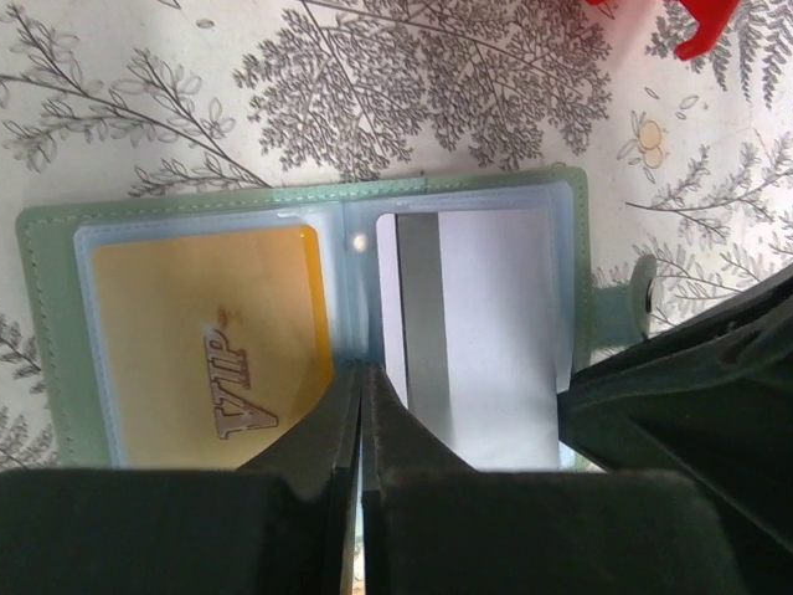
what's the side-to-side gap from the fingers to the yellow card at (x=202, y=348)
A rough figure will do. About 4 centimeters to the left, I think.
